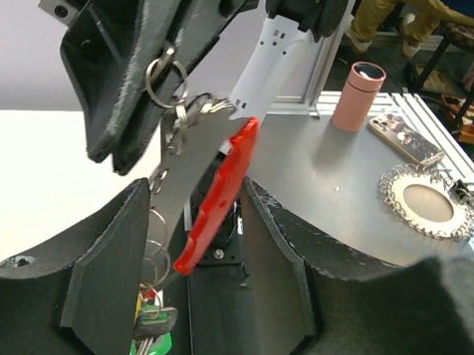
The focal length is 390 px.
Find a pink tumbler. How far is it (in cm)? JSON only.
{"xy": [363, 94], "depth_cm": 75.0}
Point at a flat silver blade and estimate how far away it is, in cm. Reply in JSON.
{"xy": [191, 156], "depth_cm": 15.5}
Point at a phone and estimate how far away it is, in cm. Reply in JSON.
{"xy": [405, 136], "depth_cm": 79.9}
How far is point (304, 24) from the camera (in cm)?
49.1
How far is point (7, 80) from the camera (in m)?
0.778
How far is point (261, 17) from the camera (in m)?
0.755
